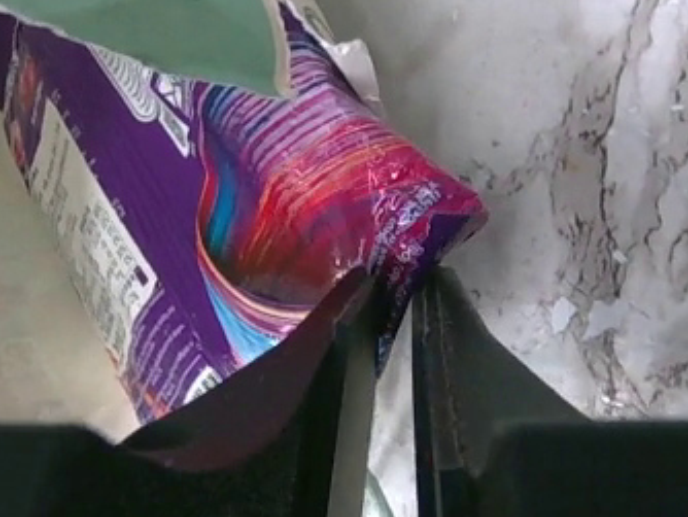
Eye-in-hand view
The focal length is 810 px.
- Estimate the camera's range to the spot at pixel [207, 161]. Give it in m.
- Roughly 0.175 m from the viewpoint.
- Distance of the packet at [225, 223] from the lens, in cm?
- The depth is 17.2 cm.
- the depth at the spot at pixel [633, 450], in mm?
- I'd say 32 mm.
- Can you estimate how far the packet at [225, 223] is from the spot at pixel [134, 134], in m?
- Estimated: 0.038 m.
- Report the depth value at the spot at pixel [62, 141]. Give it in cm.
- It's about 21.3 cm away.
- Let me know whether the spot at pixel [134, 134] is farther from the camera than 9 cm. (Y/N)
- Y.
